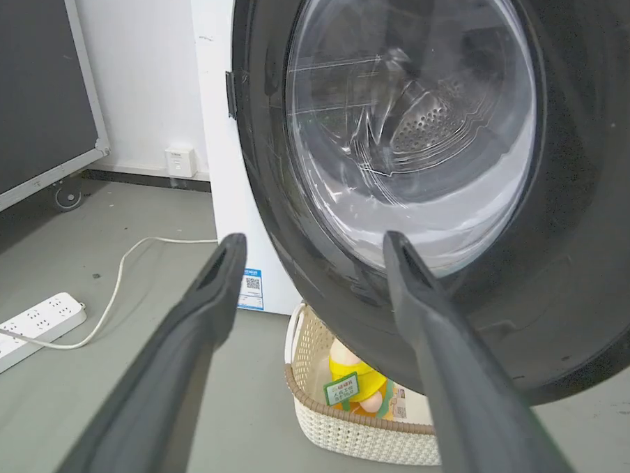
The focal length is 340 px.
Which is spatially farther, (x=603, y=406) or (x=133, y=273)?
(x=133, y=273)

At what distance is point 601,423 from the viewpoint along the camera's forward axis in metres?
0.566

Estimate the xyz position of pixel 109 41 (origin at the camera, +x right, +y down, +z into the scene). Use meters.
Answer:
(-0.637, -0.601, 1.012)

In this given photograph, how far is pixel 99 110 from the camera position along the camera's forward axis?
3.624 ft

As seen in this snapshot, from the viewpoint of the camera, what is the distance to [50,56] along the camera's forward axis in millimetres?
905

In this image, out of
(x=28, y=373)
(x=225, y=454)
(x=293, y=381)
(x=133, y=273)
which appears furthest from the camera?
(x=133, y=273)

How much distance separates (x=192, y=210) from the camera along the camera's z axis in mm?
1136

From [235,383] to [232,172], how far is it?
0.376m

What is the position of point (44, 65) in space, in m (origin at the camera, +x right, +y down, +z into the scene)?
(-0.740, -0.468, 0.893)

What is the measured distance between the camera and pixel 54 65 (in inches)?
36.21

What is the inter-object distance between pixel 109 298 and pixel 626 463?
103.9cm

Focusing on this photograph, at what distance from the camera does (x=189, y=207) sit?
3.778 feet

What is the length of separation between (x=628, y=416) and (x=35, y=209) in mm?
1648

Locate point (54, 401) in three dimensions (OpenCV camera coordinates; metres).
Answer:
(-0.451, 0.286, 0.589)

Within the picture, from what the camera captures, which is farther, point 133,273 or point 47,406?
point 133,273

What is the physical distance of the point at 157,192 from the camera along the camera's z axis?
1.234m

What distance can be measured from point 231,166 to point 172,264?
0.471 m

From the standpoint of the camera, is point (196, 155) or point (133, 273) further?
point (196, 155)

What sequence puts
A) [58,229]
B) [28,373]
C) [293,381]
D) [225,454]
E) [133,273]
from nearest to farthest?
[293,381] < [225,454] < [28,373] < [133,273] < [58,229]

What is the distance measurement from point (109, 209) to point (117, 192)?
0.131 m

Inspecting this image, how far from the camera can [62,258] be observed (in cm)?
91.8

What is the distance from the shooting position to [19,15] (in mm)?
797

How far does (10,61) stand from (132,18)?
343mm
